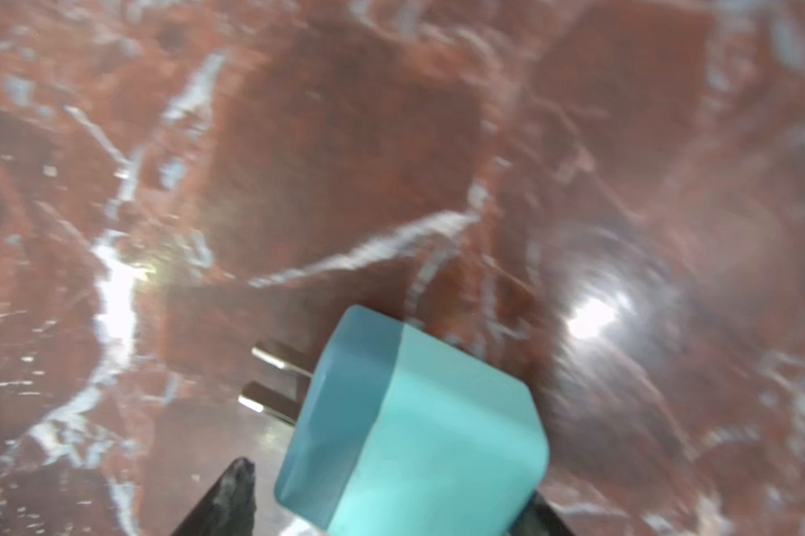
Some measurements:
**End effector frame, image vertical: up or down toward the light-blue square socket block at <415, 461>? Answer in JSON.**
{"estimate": "up"}

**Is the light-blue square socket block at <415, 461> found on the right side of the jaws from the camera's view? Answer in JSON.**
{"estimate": true}

